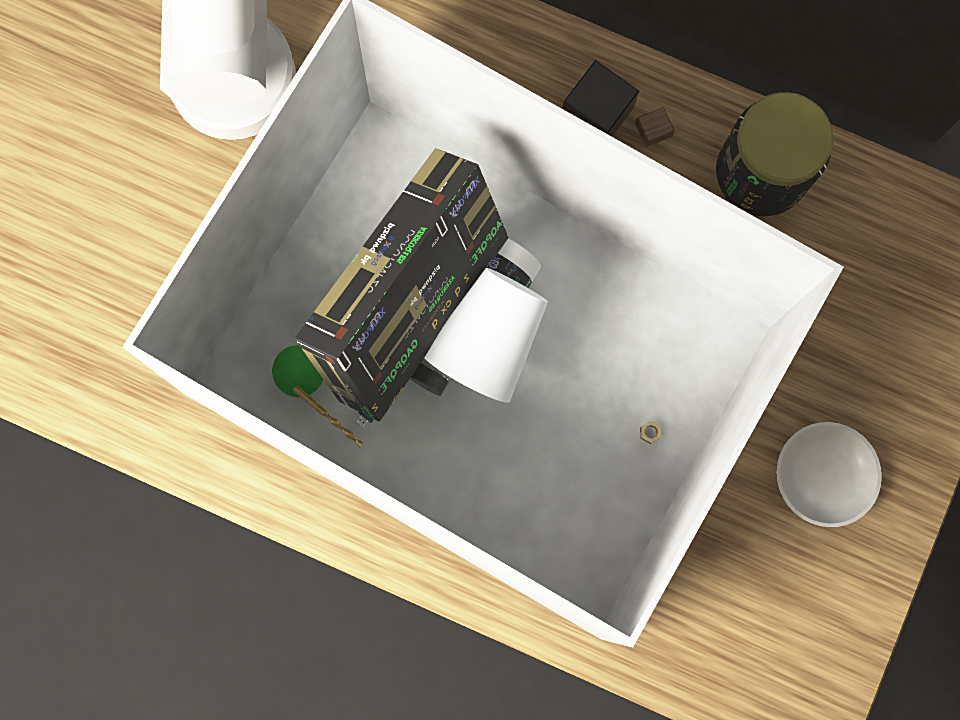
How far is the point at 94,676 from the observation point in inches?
75.19

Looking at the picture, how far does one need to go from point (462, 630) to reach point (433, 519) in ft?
2.49

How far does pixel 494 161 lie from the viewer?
122.2 cm

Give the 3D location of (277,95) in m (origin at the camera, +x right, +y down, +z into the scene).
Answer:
(-0.169, -0.221, 1.225)

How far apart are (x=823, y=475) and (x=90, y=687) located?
3.626 ft

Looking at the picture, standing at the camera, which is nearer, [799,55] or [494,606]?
[494,606]

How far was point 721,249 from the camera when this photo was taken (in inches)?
43.73

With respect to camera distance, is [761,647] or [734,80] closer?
[761,647]

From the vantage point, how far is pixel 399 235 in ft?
3.48

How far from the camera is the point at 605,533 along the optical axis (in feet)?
3.94

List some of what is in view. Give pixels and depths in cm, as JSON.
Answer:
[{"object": "box", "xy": [404, 284], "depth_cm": 105.4}, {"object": "cup", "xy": [489, 335], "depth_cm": 109.4}]

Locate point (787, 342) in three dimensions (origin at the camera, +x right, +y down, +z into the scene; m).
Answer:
(0.219, -0.012, 1.045)

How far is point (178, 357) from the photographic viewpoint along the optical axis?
1.13 m

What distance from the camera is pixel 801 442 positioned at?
1.21 metres

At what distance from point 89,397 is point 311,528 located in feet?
0.71

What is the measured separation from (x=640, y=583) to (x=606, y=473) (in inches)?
5.41

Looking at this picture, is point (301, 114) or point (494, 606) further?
point (494, 606)

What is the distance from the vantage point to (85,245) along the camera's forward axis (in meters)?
1.24
